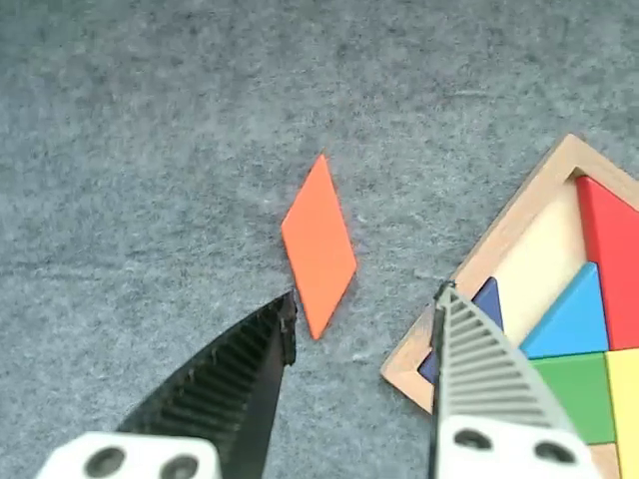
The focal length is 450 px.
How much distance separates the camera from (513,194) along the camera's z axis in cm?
18.7

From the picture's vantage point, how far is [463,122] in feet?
0.62

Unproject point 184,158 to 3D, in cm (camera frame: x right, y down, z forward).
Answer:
(-5.7, -3.6, 19.5)

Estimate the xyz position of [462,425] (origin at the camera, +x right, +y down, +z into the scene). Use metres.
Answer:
(0.024, 0.031, 0.076)

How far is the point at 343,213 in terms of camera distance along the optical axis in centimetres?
19.0

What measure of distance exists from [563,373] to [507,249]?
0.169 ft

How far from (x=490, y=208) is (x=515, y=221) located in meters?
0.01

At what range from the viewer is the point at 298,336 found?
19.1cm

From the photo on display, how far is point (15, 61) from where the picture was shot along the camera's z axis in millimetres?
202

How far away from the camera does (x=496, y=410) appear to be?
0.08 m

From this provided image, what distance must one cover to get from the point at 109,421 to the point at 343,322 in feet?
0.36

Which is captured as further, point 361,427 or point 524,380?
point 361,427

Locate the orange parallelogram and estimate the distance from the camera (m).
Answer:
[319, 244], 0.180 m

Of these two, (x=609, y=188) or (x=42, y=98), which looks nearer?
(x=609, y=188)

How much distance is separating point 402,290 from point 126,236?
0.396ft

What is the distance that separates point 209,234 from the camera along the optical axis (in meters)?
0.19

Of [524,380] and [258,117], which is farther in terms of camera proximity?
[258,117]

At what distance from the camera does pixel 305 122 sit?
19.2 centimetres
